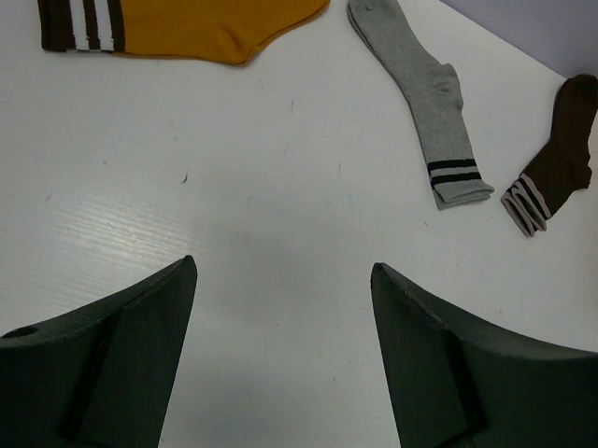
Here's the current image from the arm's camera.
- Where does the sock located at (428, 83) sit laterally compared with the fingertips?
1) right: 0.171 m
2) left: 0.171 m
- 1
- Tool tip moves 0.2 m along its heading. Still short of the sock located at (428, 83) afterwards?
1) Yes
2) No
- 1
